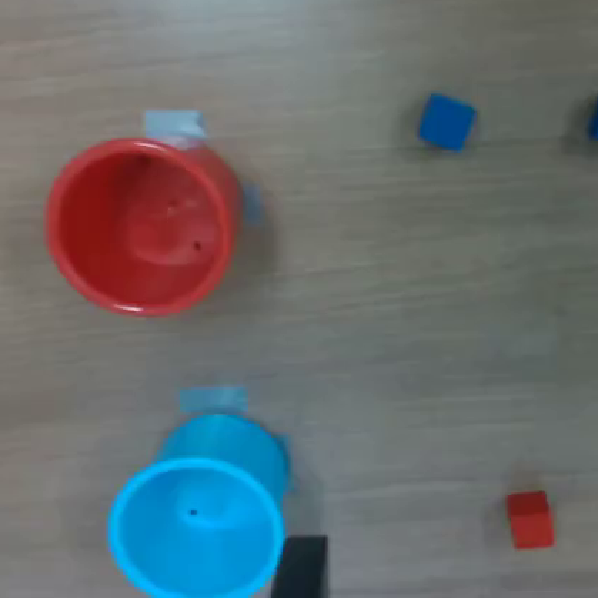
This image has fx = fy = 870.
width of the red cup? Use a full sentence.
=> The width of the red cup is 9.6 centimeters.
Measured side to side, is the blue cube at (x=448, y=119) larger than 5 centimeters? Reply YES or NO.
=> NO
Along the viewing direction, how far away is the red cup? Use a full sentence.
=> The red cup appears at a camera distance of 51.8 centimeters.
